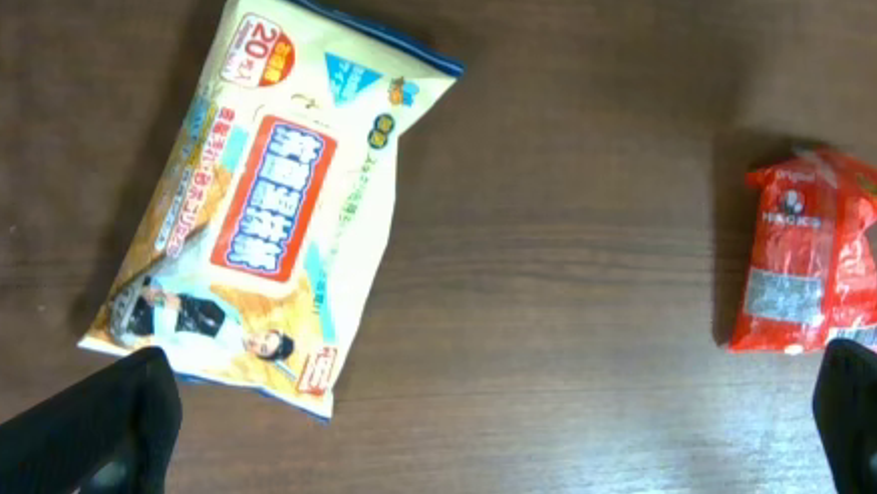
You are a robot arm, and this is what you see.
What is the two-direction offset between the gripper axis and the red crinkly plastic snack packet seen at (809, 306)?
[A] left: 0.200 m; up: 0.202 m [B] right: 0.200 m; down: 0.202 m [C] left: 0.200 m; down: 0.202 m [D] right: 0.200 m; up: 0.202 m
[B] right: 0.200 m; down: 0.202 m
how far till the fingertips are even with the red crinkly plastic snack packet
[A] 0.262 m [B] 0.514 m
[A] 0.262 m
